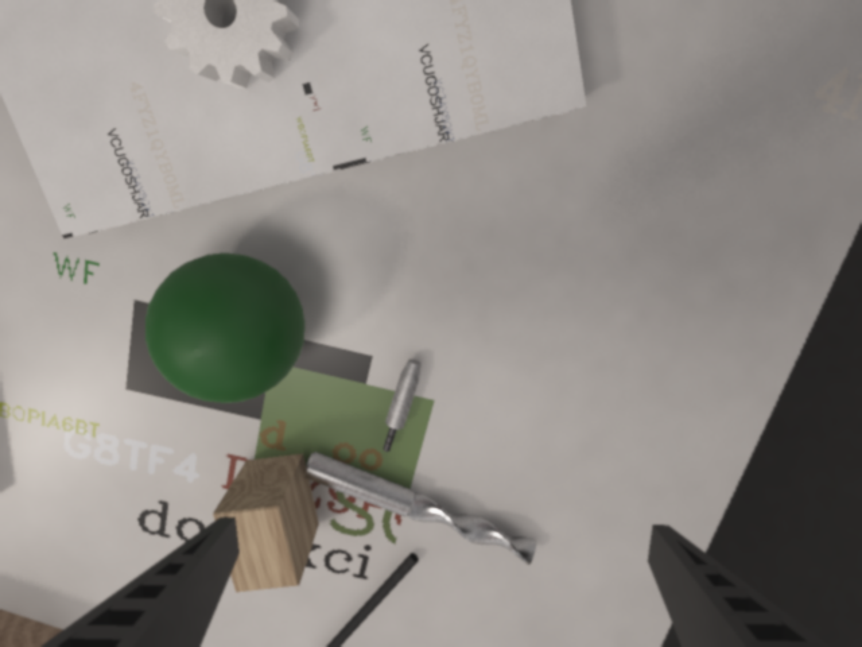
> Suppose you drive the end effector forward by 16 centimetres. Would you still come up short of the ball?
Nope.
> how much left or right till im lined up with the block at [271, 522]
In centimeters, please. Positive means right.
-6.8
> what's the in-plane offset to the ball from the tool tip's line
In centimeters, please. Positive means right and down.
(-7.2, -3.1)
> Tell me which way, left or right, the TCP should go for the drill bit.
left
